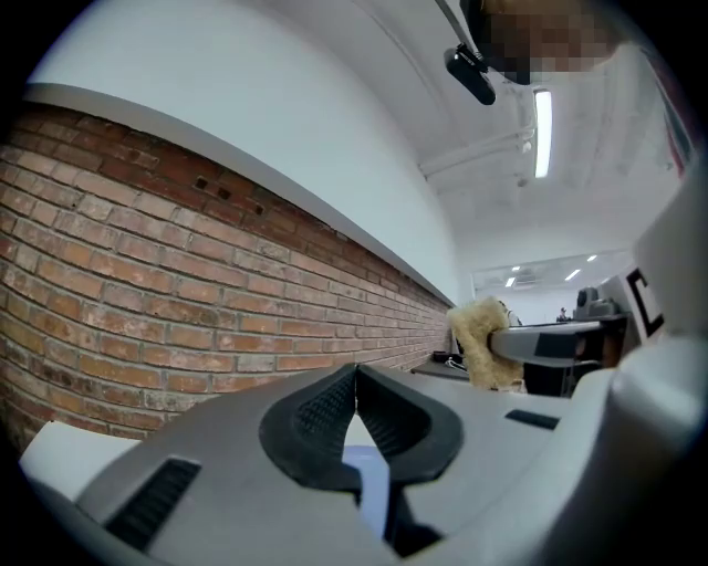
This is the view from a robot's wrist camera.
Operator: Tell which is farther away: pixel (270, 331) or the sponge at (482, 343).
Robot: Looks like pixel (270, 331).
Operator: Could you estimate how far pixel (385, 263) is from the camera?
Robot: Somewhere near 1041mm.
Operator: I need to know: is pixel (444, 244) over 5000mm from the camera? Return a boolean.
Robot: False
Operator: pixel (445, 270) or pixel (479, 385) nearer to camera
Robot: pixel (479, 385)
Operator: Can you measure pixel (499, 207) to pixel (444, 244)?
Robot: I'd say 1782mm.
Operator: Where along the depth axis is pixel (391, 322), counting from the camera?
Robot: 1022mm.
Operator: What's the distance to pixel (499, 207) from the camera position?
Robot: Roughly 2310mm.
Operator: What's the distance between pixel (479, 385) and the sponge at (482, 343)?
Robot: Around 38mm, point to point.
